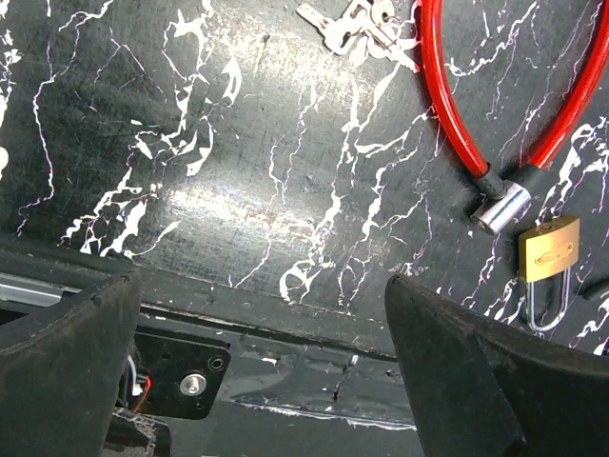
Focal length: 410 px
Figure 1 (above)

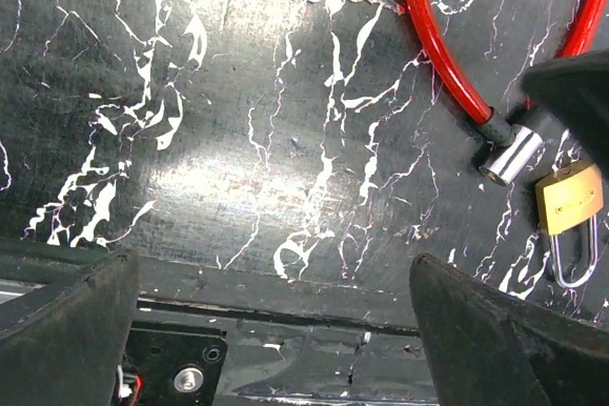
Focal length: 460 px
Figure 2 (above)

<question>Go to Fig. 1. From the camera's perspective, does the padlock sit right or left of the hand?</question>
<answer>right</answer>
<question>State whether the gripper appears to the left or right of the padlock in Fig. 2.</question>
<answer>left</answer>
